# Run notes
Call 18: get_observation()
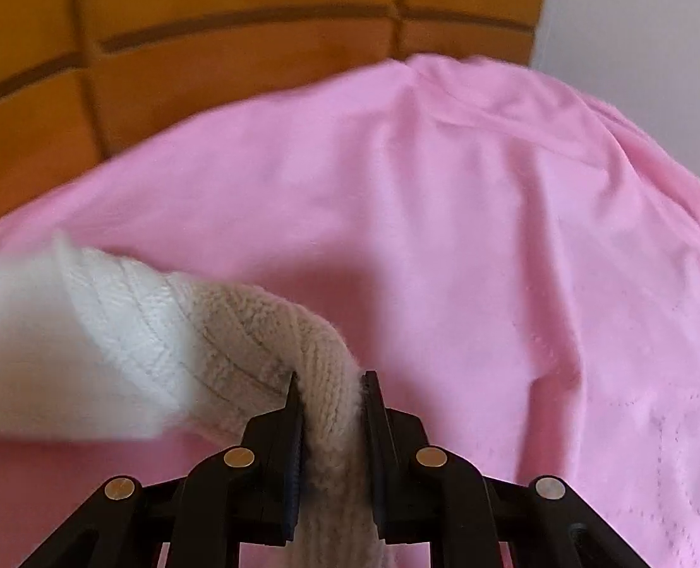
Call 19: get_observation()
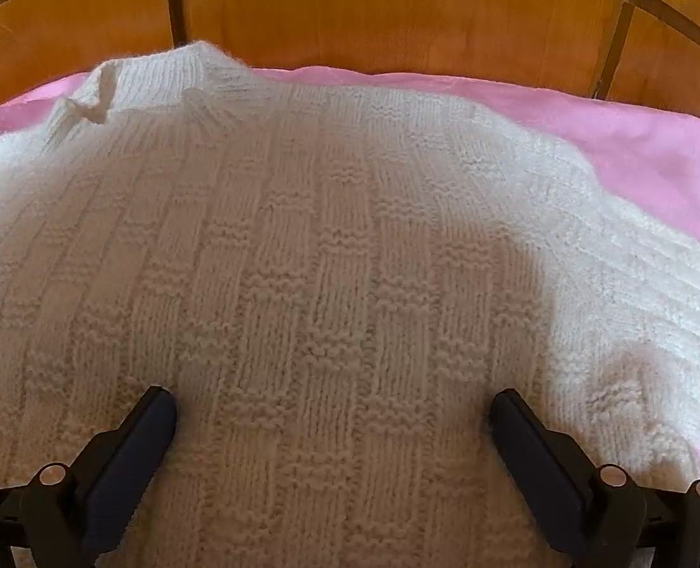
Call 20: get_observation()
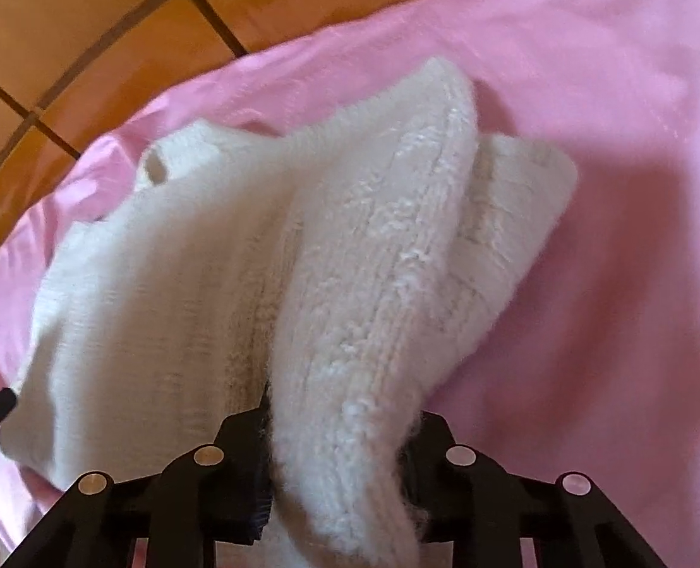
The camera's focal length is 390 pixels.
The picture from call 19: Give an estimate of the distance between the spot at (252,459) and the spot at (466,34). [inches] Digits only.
13.3
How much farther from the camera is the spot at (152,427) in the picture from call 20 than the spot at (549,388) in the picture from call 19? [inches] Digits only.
2.3
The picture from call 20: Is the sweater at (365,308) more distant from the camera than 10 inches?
Nope
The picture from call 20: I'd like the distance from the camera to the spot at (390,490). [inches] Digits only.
3.0
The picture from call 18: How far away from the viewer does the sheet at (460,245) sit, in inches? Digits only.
11.0
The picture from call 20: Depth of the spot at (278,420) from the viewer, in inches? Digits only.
3.7
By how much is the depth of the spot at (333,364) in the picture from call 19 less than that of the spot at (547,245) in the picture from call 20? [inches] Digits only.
2.5
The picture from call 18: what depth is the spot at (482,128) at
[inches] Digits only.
15.6
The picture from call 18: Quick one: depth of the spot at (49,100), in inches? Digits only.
10.9
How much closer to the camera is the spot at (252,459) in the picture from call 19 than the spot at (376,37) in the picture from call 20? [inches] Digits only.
8.2
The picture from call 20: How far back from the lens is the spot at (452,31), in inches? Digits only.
10.2
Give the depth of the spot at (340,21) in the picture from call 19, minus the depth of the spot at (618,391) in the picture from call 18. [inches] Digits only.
2.6
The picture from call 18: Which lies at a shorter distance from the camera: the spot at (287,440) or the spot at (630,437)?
spot at (287,440)
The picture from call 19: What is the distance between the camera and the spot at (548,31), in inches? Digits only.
10.2
